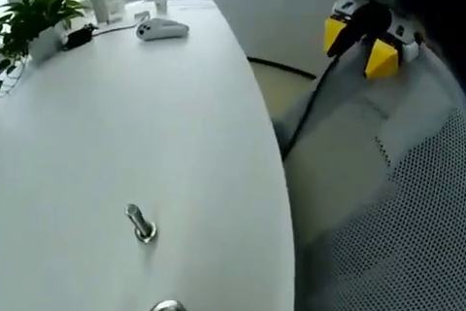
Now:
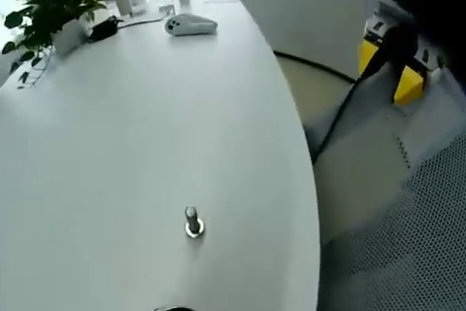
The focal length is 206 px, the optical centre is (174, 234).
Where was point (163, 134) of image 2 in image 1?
[125, 136]
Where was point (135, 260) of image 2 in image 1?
[90, 266]
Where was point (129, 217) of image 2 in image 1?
[85, 221]
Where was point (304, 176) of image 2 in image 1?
[273, 172]
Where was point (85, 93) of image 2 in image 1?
[57, 100]
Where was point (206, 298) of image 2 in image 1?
[164, 307]
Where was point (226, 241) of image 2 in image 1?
[185, 244]
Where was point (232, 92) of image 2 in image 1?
[199, 93]
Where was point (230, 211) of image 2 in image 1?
[190, 212]
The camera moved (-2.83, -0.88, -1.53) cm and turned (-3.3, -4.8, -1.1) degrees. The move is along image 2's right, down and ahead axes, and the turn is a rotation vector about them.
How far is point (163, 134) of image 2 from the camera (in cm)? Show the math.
Same point in image 1: (125, 136)
Lens distortion: too large to triangulate
Estimated depth ≈ 26.5 cm
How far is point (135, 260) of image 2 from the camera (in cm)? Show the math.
Same point in image 1: (90, 266)
Lens distortion: too large to triangulate
Estimated depth ≈ 22.6 cm
